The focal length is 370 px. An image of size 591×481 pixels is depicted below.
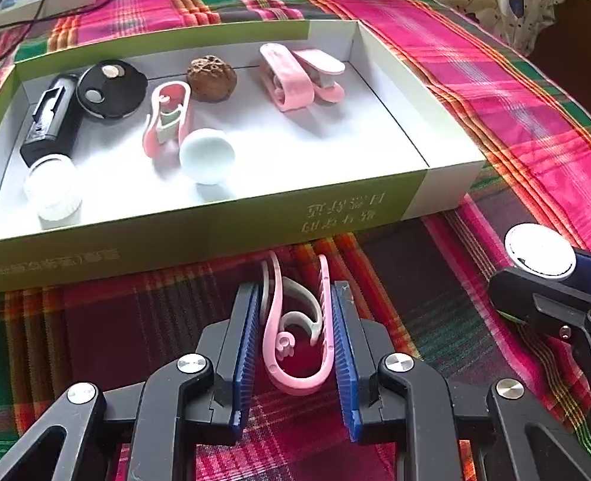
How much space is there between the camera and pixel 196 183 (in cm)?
16.8

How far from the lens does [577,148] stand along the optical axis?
0.23m

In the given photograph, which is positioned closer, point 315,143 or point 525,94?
point 315,143

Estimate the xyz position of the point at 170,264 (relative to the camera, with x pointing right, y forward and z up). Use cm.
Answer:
(-5.0, 14.0, -1.0)

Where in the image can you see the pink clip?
[296, 331]

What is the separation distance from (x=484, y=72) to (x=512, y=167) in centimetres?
13.8

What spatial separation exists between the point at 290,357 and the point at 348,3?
0.37 metres

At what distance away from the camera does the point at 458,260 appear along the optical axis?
161 mm

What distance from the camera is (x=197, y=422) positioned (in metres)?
0.07

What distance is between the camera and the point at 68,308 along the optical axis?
4.97 inches

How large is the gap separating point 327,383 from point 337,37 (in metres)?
0.22

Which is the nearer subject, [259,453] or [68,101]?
[259,453]

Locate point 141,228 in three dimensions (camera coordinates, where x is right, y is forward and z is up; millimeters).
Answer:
(-52, 117, 3)

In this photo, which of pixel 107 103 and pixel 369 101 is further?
pixel 369 101

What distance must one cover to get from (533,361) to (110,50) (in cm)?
28.5

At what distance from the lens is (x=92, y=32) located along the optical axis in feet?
0.82

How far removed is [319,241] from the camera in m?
0.16

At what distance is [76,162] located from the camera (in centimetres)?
16.7
